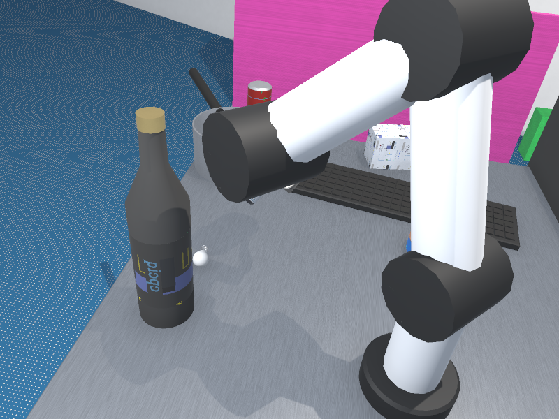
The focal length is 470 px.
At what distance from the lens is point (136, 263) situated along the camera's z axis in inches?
23.16

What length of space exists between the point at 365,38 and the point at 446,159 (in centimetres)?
85.2

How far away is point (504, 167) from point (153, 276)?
0.871 metres

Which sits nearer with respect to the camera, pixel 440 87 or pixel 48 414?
pixel 440 87

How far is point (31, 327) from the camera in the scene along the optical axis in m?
1.567

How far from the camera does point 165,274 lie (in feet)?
1.925

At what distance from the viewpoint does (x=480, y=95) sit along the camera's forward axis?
395 millimetres

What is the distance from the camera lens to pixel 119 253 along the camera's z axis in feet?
6.211

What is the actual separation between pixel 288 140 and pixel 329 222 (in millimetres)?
445

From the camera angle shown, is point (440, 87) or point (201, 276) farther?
point (201, 276)

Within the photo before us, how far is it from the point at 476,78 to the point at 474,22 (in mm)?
49

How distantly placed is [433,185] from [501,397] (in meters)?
0.342

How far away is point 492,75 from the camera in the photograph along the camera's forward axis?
1.310 ft

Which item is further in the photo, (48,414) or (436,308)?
(48,414)

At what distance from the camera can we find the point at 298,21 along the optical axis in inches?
46.34

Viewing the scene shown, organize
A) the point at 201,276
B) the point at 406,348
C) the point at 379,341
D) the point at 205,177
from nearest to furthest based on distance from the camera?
the point at 406,348 < the point at 379,341 < the point at 201,276 < the point at 205,177

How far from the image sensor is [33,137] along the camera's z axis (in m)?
2.582

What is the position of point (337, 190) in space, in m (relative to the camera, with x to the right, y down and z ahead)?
(0.115, -0.036, 0.928)

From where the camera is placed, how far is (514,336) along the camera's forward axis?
682 mm

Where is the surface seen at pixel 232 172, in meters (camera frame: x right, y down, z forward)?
(-0.046, -0.036, 0.457)

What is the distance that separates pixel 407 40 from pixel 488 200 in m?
0.654

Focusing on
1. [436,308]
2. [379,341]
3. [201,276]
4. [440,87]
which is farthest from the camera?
[201,276]

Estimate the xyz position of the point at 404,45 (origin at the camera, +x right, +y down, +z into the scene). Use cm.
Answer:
(10.3, -13.6, 39.0)
